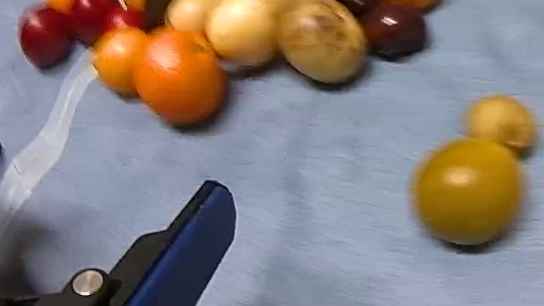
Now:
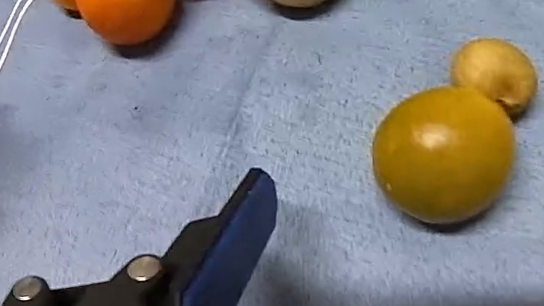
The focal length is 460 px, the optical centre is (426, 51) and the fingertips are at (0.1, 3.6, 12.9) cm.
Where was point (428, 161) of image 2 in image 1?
[458, 197]
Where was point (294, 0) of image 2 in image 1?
[329, 77]
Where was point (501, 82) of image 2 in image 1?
[507, 130]
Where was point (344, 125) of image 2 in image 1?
[383, 176]
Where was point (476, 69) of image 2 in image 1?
[486, 122]
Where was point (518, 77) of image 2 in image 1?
[520, 124]
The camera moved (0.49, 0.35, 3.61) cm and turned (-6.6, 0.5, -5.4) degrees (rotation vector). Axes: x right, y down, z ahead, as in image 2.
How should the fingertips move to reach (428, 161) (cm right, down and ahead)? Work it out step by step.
In image 1: (458, 197)
Lens distortion: too large to triangulate
Depth ≈ 11.2 cm
Right of the camera = (x - centre x) · depth / focal length = (428 - 426) · 11.2 / 460 = 0.0 cm
Down from the camera = (y - centre y) · depth / focal length = (161 - 51) · 11.2 / 460 = 2.7 cm
Offset = (right, down, depth) - fingertips = (0.0, 2.7, 11.2) - (0.1, 3.6, 12.9) = (-0.1, -0.9, -1.7) cm
Would the fingertips close on that exact spot? maybe
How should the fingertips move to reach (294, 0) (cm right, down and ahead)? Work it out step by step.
In image 1: (329, 77)
Lens distortion: too large to triangulate
Depth ≈ 16.9 cm
Right of the camera ≈ -5.0 cm
Down from the camera ≈ -1.9 cm
Offset = (right, down, depth) - fingertips = (-5.0, -1.9, 16.9) - (0.1, 3.6, 12.9) = (-5.1, -5.5, 4.0) cm
Would the fingertips close on that exact spot? no
